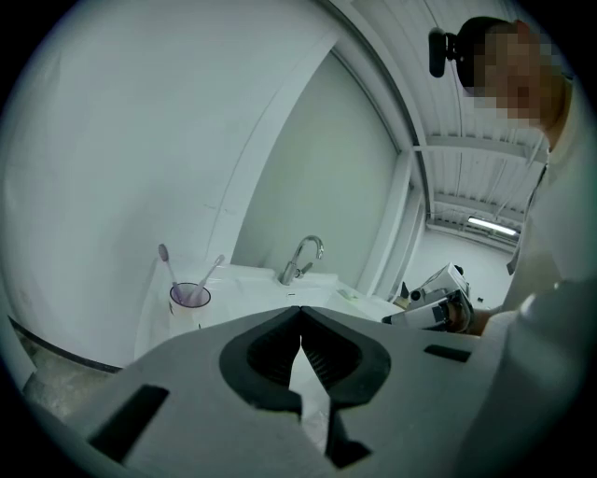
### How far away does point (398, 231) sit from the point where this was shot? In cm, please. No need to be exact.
approx. 225 cm

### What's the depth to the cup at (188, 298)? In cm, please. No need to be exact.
approx. 21 cm

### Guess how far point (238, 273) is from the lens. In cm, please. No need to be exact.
approx. 51 cm

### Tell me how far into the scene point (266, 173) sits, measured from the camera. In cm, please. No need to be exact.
approx. 65 cm

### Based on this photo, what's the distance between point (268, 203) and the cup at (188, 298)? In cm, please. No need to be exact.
approx. 57 cm

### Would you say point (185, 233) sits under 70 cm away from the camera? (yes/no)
yes

